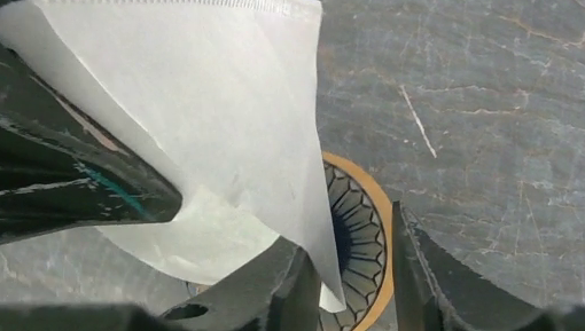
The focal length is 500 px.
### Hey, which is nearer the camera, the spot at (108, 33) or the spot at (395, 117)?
spot at (108, 33)

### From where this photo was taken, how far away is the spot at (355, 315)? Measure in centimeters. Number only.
24.2

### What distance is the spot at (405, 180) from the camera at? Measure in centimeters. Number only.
39.4

